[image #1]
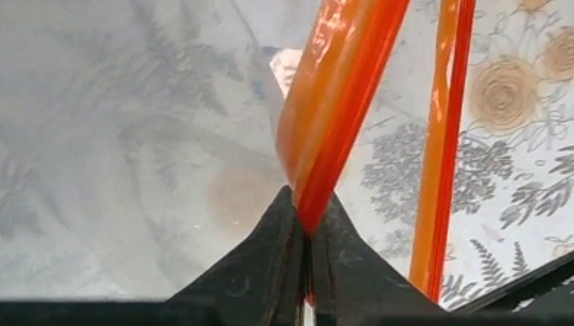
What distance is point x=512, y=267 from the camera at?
0.361 meters

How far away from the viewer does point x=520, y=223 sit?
0.354 meters

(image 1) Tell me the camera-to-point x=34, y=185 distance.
0.300 meters

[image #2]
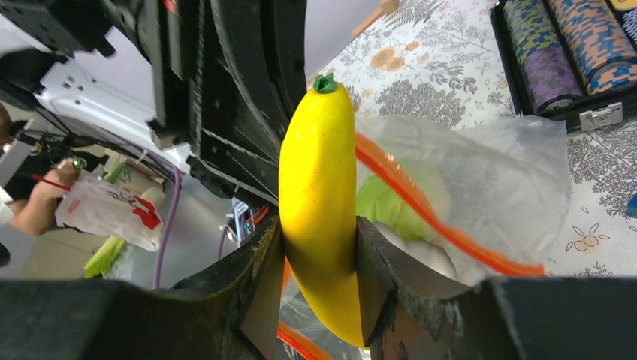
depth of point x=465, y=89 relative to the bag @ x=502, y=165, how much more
0.078 meters

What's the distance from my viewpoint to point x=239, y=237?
0.553 meters

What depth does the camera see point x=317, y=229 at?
0.114 meters

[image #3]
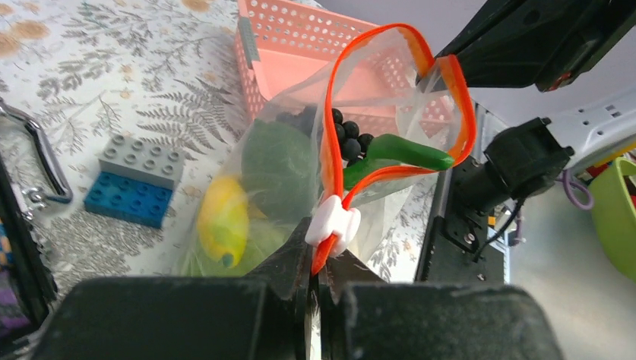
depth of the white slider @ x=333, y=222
0.097 meters

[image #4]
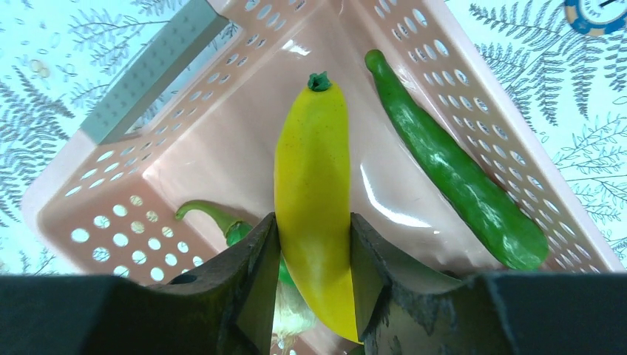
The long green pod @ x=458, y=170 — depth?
0.193 meters

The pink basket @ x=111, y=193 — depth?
0.199 meters

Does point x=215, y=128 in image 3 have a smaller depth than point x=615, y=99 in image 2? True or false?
False

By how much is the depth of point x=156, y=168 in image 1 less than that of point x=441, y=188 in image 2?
0.051 meters

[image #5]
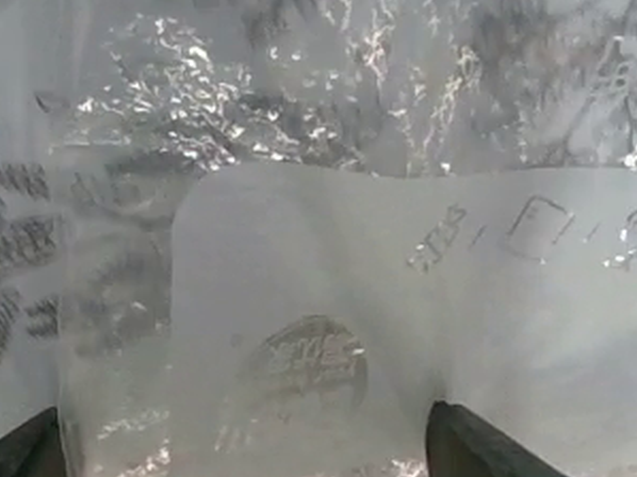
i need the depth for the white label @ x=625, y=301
0.147 meters

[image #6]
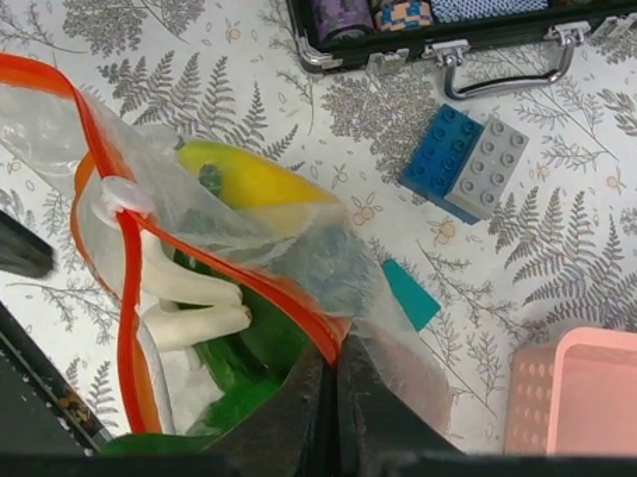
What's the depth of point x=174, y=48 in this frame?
0.445 meters

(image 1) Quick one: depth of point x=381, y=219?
0.338 meters

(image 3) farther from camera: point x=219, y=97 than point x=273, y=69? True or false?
False

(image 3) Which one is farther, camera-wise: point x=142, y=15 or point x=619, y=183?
Point x=619, y=183

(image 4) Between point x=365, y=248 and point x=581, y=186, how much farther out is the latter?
0.113 meters

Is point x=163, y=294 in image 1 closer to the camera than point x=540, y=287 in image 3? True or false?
True

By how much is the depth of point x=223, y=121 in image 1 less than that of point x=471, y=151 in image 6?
0.111 meters

